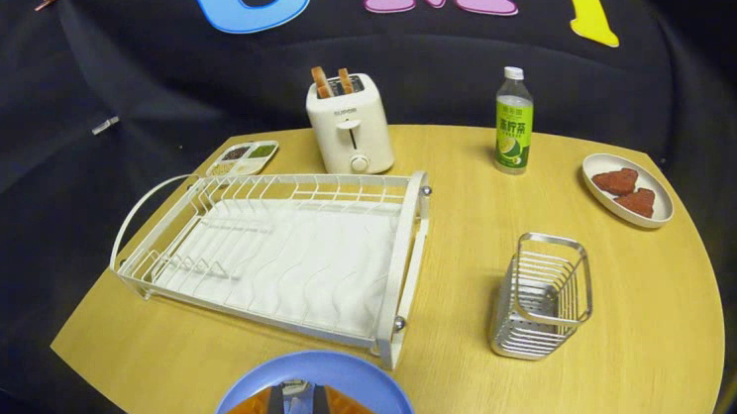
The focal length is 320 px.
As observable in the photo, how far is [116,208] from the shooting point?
2.513 feet

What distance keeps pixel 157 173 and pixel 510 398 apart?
3.546 feet

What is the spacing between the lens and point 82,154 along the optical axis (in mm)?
658

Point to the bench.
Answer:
(600, 407)

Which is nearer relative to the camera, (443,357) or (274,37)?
(443,357)

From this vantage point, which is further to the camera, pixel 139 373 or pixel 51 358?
pixel 51 358

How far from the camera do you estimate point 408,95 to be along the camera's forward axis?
0.741 metres

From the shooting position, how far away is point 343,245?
1.370 feet

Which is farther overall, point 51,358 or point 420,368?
point 51,358

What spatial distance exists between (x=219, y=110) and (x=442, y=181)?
2.171 ft

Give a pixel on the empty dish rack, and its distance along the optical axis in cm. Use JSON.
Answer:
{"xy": [273, 254], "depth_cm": 41.9}

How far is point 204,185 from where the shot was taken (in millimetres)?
514

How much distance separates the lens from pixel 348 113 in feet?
1.578

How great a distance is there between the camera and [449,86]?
0.706m

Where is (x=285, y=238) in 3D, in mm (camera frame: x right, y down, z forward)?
(-115, 49, 442)

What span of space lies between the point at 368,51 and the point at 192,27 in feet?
1.472

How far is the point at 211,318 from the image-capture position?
0.345 meters

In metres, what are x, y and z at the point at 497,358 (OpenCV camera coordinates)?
(0.136, 0.159, 0.269)

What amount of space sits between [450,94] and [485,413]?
0.718 meters
